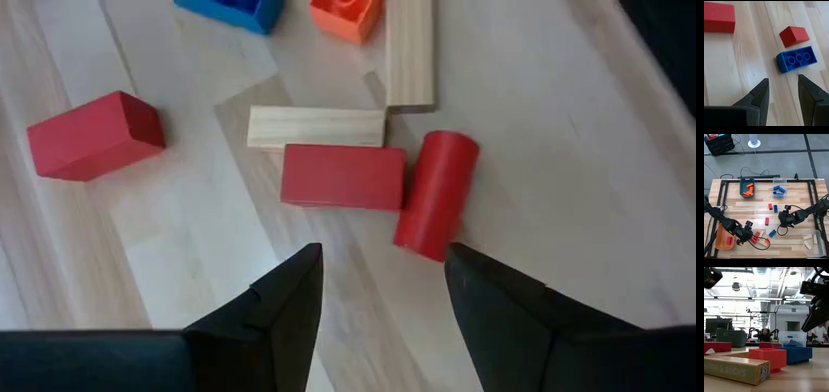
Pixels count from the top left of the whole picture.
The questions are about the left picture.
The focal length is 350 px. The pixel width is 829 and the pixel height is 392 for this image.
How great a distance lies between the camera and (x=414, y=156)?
198 millimetres

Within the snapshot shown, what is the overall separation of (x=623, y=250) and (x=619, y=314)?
0.108 feet

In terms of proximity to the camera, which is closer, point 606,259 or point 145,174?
point 606,259

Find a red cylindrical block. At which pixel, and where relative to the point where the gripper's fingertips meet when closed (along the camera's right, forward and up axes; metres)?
(437, 195), offset (0.030, 0.057, 0.021)

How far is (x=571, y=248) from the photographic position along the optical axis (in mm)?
184

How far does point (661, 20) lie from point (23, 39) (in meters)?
0.389

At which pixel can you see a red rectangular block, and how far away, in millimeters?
(341, 177), 173 millimeters

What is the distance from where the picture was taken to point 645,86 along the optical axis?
0.187m

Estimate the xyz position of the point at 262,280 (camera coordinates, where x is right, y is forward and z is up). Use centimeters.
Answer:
(-2.0, 7.9, -1.8)

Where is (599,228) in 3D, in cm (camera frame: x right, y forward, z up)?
(13.1, 18.4, -1.5)

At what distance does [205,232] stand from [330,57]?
0.128 metres

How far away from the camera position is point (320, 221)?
202mm

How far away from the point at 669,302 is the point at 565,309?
0.553ft

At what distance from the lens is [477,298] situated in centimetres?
8.5

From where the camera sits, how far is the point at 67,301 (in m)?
0.216

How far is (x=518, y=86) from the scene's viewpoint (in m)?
0.195

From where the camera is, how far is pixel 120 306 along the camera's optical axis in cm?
21.2

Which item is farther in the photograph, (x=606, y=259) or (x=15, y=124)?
(x=15, y=124)
